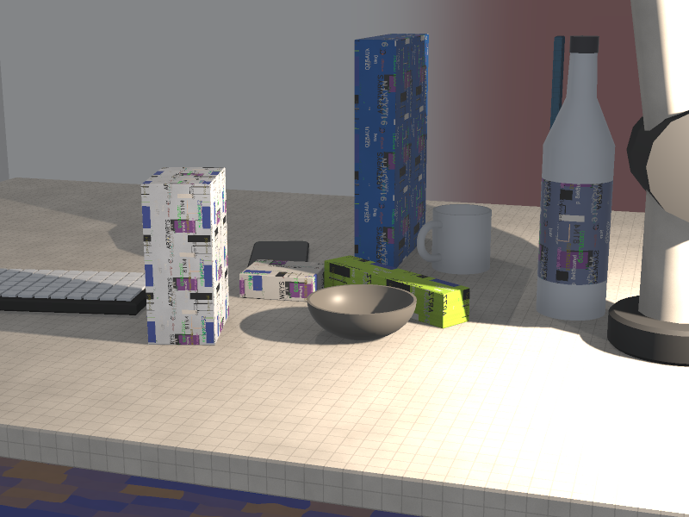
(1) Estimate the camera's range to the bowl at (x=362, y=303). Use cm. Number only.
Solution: 117.1
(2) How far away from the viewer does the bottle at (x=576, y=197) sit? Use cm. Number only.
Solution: 114.0
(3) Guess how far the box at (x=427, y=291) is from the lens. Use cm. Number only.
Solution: 115.1
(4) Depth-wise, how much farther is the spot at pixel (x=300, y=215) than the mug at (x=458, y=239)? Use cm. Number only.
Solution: 36.5
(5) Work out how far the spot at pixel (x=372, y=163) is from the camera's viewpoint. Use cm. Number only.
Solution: 134.9
